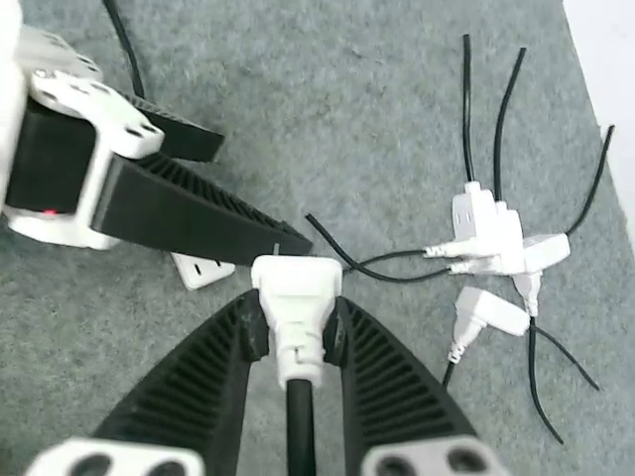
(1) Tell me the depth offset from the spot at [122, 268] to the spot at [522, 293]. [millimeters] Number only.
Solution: 98
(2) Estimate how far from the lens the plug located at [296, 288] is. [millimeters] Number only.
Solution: 124
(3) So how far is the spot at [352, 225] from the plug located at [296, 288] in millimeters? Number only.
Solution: 198
